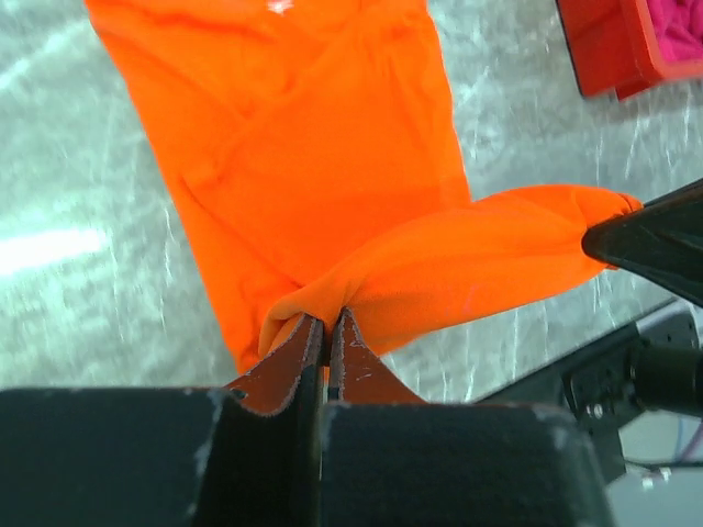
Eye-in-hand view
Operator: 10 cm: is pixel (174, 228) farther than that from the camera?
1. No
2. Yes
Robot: 2. Yes
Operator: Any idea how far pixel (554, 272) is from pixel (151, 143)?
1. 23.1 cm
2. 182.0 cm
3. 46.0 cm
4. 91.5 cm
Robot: 1. 23.1 cm
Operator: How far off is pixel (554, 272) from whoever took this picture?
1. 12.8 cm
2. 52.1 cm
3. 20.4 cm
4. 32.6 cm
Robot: 3. 20.4 cm
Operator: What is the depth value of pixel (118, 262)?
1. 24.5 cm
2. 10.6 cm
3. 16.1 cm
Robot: 1. 24.5 cm
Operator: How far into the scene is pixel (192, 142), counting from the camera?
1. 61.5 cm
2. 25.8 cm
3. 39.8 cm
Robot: 2. 25.8 cm
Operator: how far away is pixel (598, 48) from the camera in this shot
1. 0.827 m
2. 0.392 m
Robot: 2. 0.392 m
